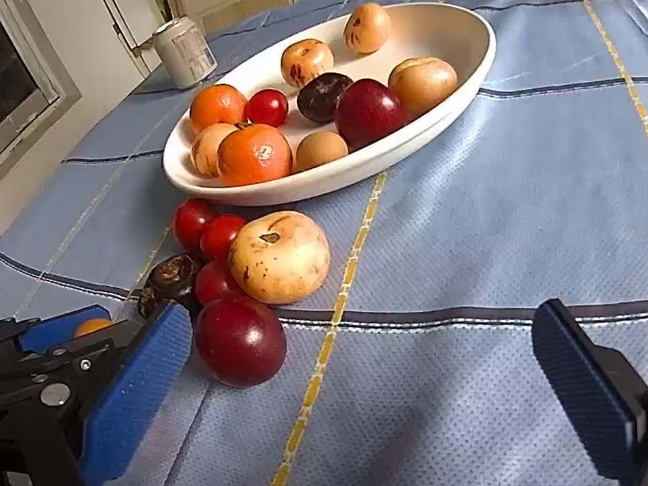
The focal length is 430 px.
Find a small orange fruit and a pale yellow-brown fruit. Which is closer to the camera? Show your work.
Small orange fruit: pixel (256, 153), depth ≈ 23.6 cm
Pale yellow-brown fruit: pixel (279, 257), depth ≈ 18.1 cm
Compare the depths: 18.1 < 23.6
Closer to the camera: pale yellow-brown fruit
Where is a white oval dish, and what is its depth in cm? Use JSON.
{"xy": [453, 34], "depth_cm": 31.9}
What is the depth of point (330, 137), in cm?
23.9
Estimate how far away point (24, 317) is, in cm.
27.3
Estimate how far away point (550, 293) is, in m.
0.157
